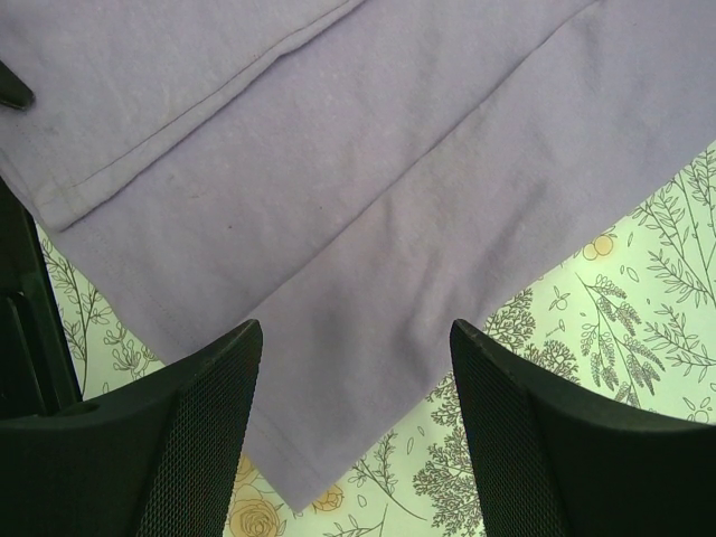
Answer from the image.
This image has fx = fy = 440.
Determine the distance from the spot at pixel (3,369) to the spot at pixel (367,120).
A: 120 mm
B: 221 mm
B
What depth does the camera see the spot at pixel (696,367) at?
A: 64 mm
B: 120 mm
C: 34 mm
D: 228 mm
D
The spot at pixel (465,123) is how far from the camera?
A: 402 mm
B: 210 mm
B
